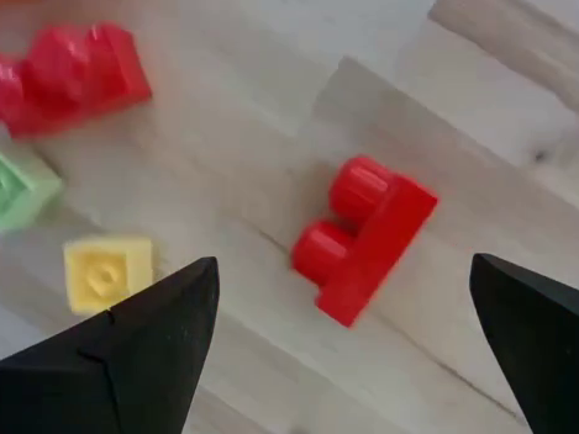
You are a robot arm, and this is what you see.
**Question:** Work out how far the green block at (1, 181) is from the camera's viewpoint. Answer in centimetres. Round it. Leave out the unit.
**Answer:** 18

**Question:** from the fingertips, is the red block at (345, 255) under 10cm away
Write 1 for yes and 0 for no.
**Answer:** 1

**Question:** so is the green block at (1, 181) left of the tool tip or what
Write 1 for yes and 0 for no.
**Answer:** 1

